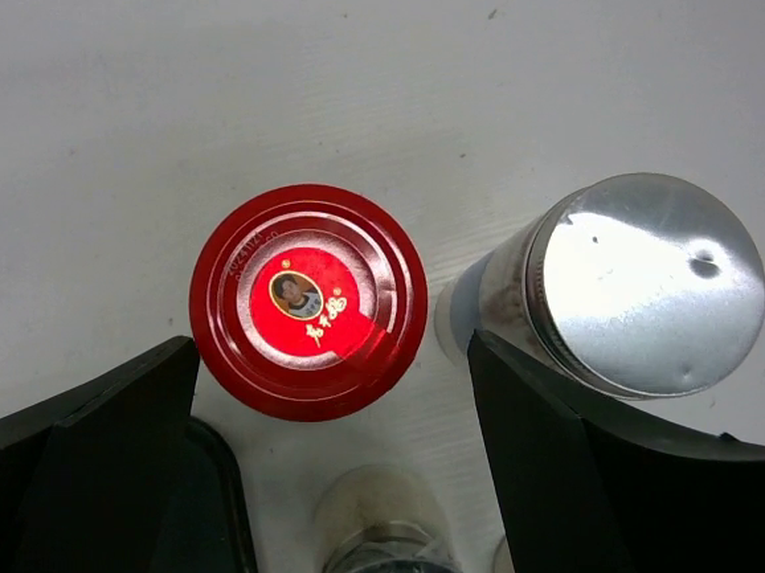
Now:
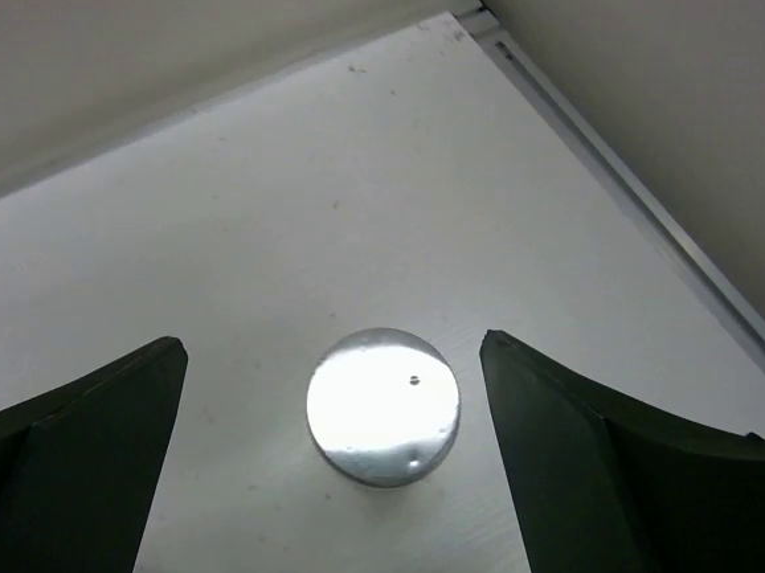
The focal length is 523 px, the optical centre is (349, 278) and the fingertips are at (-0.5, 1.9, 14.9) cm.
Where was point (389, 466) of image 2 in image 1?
[651, 372]
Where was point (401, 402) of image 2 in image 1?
[675, 289]
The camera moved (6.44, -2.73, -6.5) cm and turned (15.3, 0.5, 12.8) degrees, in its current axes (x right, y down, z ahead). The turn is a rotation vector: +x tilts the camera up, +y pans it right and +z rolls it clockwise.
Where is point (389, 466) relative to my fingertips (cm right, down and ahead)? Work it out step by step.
Match in image 1: (651, 372)
Lens distortion: small
With the camera's turn undone = (651, 372) rotated by (-15.3, -0.5, -12.8) degrees = (696, 448)
Shift in x = 696 − 389 = 307 px
Pixels from centre = 696 − 349 = 347 px
Depth = (focal length × move right − pixels from centre × move ahead) ÷ shift = (523 × 6.44 − 347 × (-6.5)) ÷ 307 = (3368.12 − (-2255.5)) ÷ 307 = 5623.62 ÷ 307 = 18.3 cm
Right of the camera = (x − centre x) × depth ÷ focal length = (389 − 349) × 18.3 ÷ 523 = 1.4 cm
Down from the camera = (y − centre y) × depth ÷ focal length = (466 − 278) × 18.3 ÷ 523 = 6.6 cm
From the fingertips = (right, down, depth) − fingertips = (1.4, 6.6, 18.3) − (-0.5, 1.9, 14.9) = (1.9, 4.7, 3.4) cm
Between the fingers? no
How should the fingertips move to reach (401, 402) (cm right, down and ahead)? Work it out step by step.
Match in image 1: (675, 289)
Lens distortion: small
With the camera's turn undone = (675, 289) rotated by (-15.3, -0.5, -12.8) degrees = (686, 356)
Shift in x = 686 − 401 = 285 px
Pixels from centre = 686 − 349 = 337 px
Depth = (focal length × move right − pixels from centre × move ahead) ÷ shift = (523 × 6.44 − 337 × (-6.5)) ÷ 285 = (3368.12 − (-2190.5)) ÷ 285 = 5558.62 ÷ 285 = 19.5 cm
Right of the camera = (x − centre x) × depth ÷ focal length = (401 − 349) × 19.5 ÷ 523 = 1.9 cm
Down from the camera = (y − centre y) × depth ÷ focal length = (402 − 278) × 19.5 ÷ 523 = 4.6 cm
From the fingertips = (right, down, depth) − fingertips = (1.9, 4.6, 19.5) − (-0.5, 1.9, 14.9) = (2.4, 2.7, 4.6) cm
Between the fingers? no
